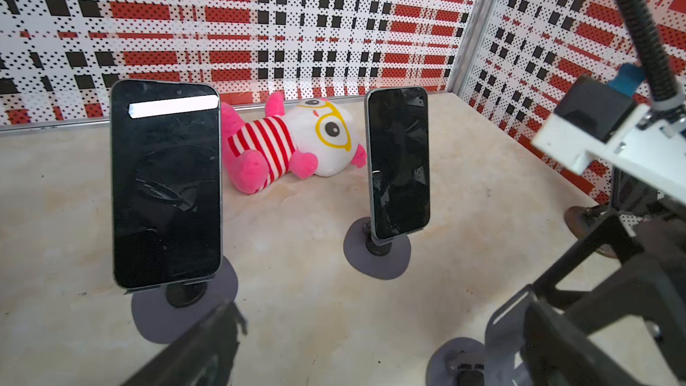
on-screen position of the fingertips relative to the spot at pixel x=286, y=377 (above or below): Above.
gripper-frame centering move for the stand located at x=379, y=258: 0.1 inches to the right, then 7.2 inches down.
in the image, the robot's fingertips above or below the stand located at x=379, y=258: Below.
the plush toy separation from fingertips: 12.8 inches.
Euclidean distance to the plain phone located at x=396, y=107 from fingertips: 8.9 inches.
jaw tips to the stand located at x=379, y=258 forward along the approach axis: 8.1 inches.
